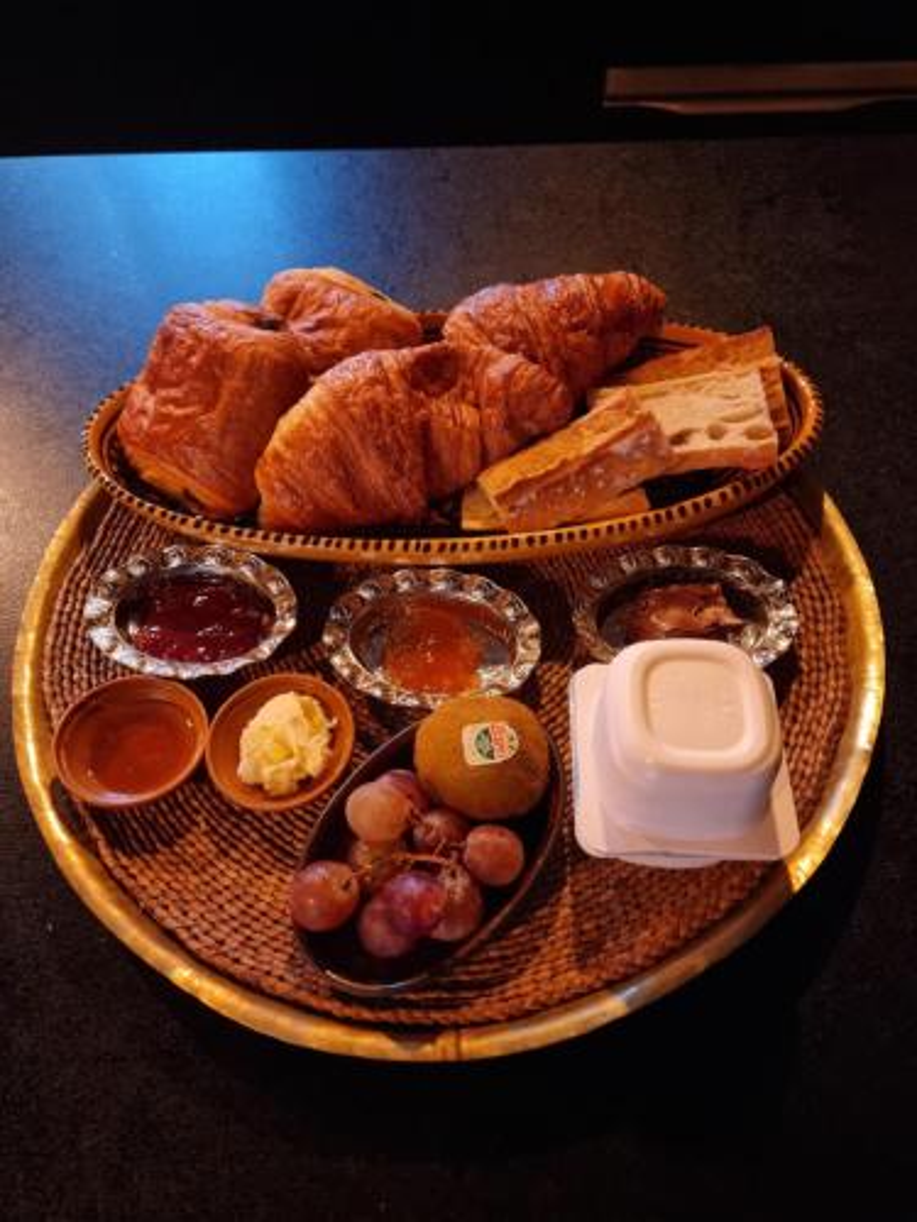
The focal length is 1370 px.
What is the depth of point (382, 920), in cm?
50.4
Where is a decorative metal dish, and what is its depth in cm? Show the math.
Location: (451, 538)
Opposite edges: (121, 502), (810, 450)
Apparent span = sqrt((810 - 121)**2 + (502 - 450)**2) = 691 px
Real span ~ 31.0 cm
Depth = focal length * real span / apparent span = 1370 * 31.0 / 691 = 61.5 cm
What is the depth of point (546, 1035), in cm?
51.0
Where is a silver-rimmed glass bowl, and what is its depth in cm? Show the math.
Location: (688, 568)
Opposite edges: (585, 597), (795, 609)
Apparent span = sqrt((795 - 585)**2 + (609 - 597)**2) = 210 px
Real span ~ 9.7 cm
Depth = focal length * real span / apparent span = 1370 * 9.7 / 210 = 63.3 cm
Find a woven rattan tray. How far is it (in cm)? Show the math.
Location: (566, 917)
Opposite edges: (52, 851), (866, 763)
Apparent span = sqrt((866 - 52)**2 + (851 - 763)**2) = 819 px
Real span ~ 33.1 cm
Depth = focal length * real span / apparent span = 1370 * 33.1 / 819 = 55.4 cm
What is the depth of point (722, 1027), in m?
0.525
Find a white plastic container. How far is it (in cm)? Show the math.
Location: (681, 756)
Opposite edges: (592, 665), (778, 856)
Apparent span = sqrt((778 - 592)**2 + (856 - 665)**2) = 267 px
Real span ~ 9.9 cm
Depth = focal length * real span / apparent span = 1370 * 9.9 / 267 = 50.8 cm
